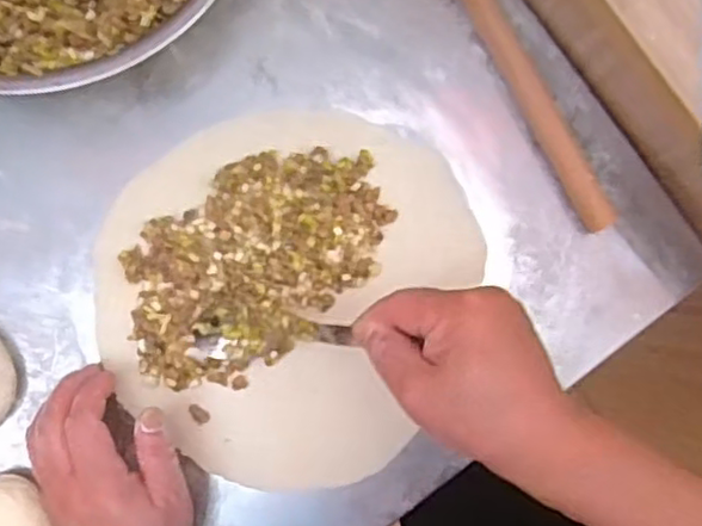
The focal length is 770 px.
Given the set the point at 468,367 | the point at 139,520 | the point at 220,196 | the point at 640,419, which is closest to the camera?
the point at 468,367

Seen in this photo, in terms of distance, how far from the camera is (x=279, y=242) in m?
0.479

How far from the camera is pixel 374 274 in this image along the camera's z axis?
0.485 m

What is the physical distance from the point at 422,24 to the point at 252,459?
0.296 meters

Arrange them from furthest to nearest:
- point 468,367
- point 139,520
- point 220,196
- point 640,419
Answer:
point 640,419 → point 220,196 → point 139,520 → point 468,367

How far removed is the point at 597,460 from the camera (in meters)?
0.342

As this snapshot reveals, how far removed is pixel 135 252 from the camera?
1.564 feet

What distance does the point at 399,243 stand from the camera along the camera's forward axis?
49.3 cm

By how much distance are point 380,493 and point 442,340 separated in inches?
6.83

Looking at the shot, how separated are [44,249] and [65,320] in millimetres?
45

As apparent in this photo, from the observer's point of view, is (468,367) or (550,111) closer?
(468,367)

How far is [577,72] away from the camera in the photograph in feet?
1.628

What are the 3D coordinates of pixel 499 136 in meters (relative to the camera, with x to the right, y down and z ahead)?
(0.096, -0.081, 0.497)

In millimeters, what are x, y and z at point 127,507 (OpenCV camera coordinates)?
(-124, 136, 425)

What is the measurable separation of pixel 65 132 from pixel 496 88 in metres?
0.271

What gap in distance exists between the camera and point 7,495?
1.486ft

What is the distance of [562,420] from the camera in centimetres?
34.2

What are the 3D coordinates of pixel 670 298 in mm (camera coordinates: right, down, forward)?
(208, 24, 498)

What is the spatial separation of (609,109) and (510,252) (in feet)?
0.368

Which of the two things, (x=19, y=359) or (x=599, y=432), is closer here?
(x=599, y=432)

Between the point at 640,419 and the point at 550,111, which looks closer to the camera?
the point at 550,111

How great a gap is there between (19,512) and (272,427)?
0.154 metres

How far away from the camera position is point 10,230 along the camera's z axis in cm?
48.0
